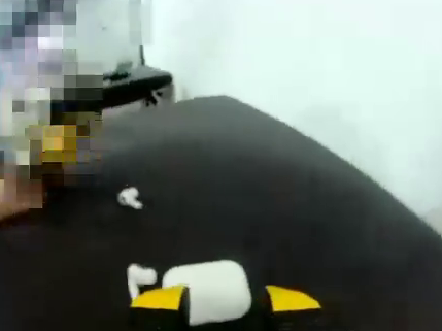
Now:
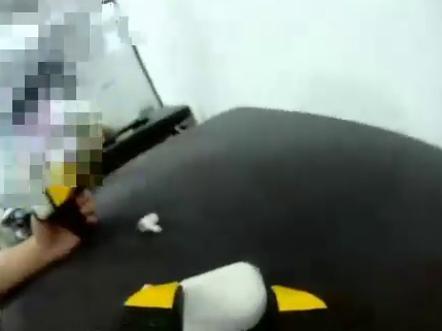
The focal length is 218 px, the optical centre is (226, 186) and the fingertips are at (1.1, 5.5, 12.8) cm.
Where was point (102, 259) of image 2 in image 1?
[72, 225]
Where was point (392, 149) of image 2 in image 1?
[360, 183]
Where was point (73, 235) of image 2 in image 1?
[43, 189]
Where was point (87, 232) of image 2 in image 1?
[58, 190]
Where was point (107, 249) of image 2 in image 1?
[78, 215]
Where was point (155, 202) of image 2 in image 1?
[136, 176]
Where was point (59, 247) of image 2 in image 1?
[26, 201]
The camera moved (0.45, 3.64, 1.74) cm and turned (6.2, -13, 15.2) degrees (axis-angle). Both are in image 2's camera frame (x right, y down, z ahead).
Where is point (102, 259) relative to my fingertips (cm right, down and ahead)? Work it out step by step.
Same point in image 1: (72, 225)
Lens distortion: too large to triangulate
Depth ≈ 20.9 cm
Right of the camera ≈ -14.2 cm
Down from the camera ≈ 8.3 cm
From the fingertips = (right, down, depth) − fingertips = (-14.2, 8.3, 20.9) − (1.1, 5.5, 12.8) = (-15.3, 2.8, 8.1) cm
Would the fingertips close on that exact spot? no
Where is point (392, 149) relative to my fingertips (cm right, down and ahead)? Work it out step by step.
Same point in image 1: (360, 183)
Lens distortion: too large to triangulate
Depth ≈ 17.6 cm
Right of the camera ≈ 17.2 cm
Down from the camera ≈ -3.9 cm
From the fingertips = (right, down, depth) − fingertips = (17.2, -3.9, 17.6) − (1.1, 5.5, 12.8) = (16.1, -9.4, 4.8) cm
Would the fingertips close on that exact spot? no
